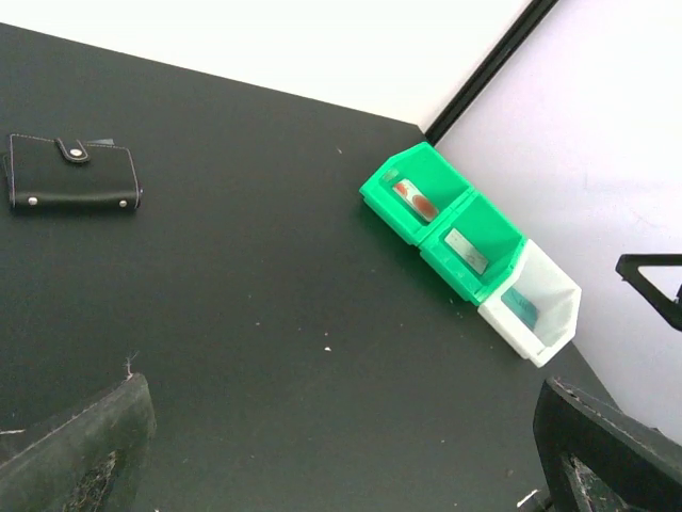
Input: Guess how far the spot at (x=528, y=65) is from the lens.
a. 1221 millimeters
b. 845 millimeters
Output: b. 845 millimeters
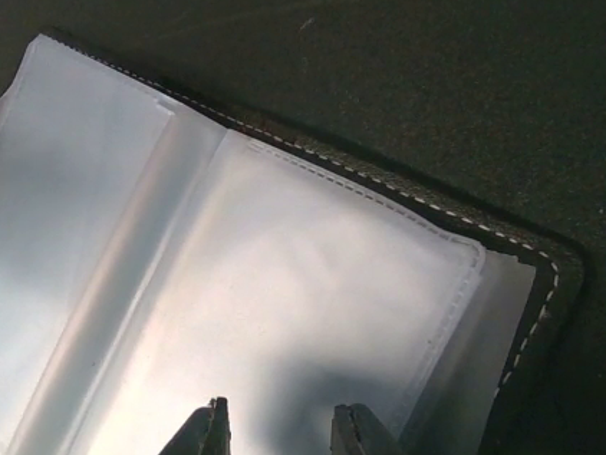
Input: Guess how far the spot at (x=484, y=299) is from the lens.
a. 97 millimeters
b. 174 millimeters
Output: a. 97 millimeters
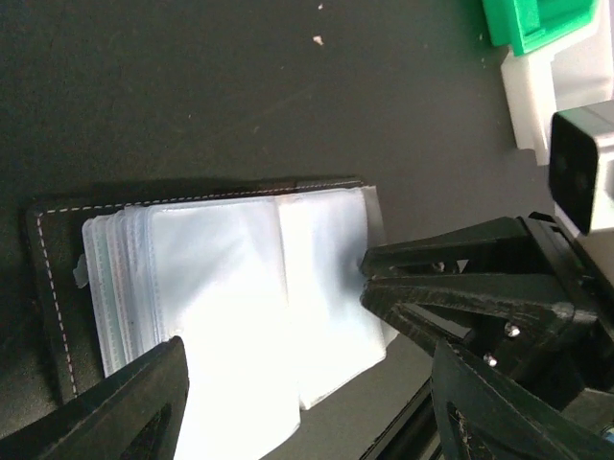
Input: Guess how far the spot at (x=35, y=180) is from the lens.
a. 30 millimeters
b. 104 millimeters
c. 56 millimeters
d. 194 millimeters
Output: b. 104 millimeters
